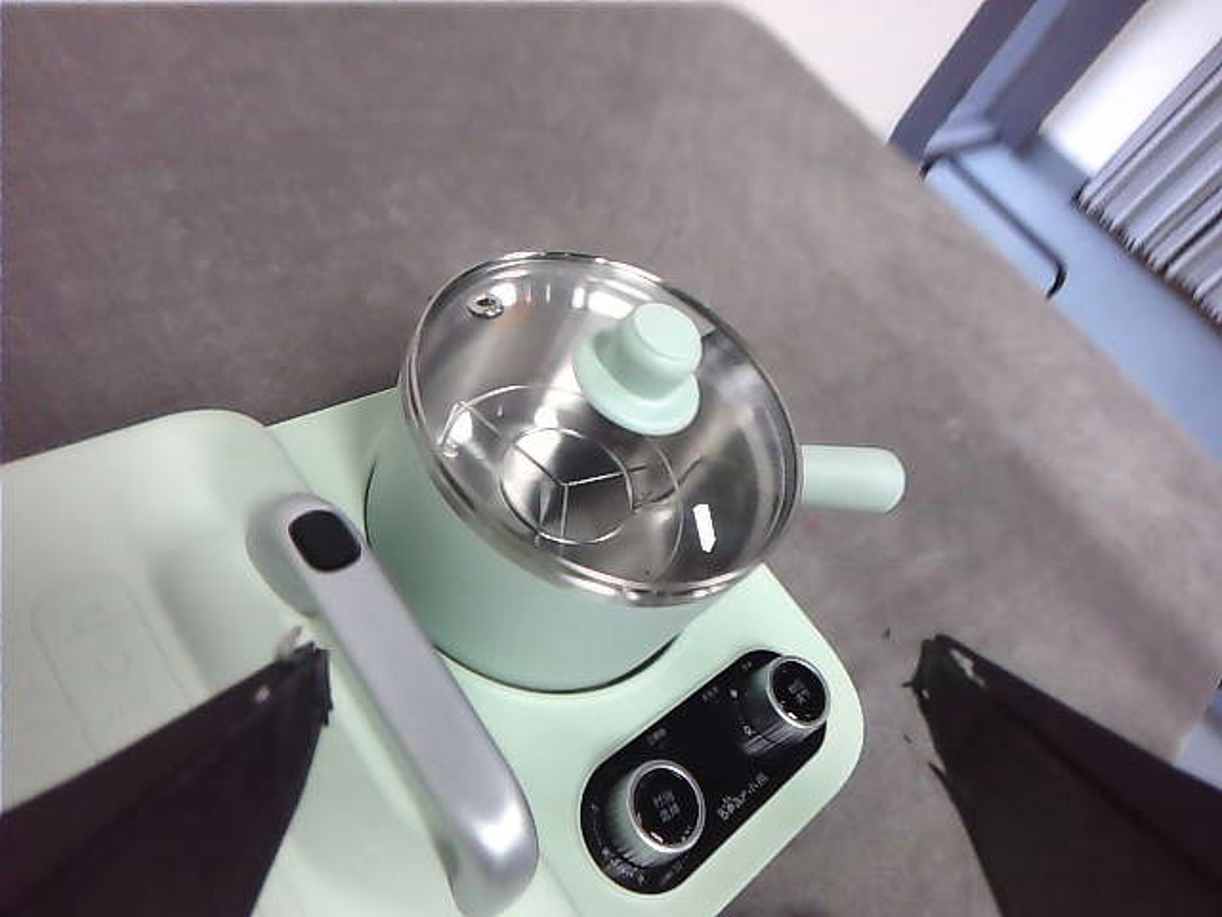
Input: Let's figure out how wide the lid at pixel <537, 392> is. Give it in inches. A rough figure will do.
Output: Around 6in
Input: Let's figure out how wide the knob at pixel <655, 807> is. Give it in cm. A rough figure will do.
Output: Around 4cm
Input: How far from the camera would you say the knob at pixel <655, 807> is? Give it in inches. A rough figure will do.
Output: Around 12in
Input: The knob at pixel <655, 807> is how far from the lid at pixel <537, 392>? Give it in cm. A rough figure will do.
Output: Around 16cm
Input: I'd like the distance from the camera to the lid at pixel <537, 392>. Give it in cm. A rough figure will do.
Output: Around 33cm
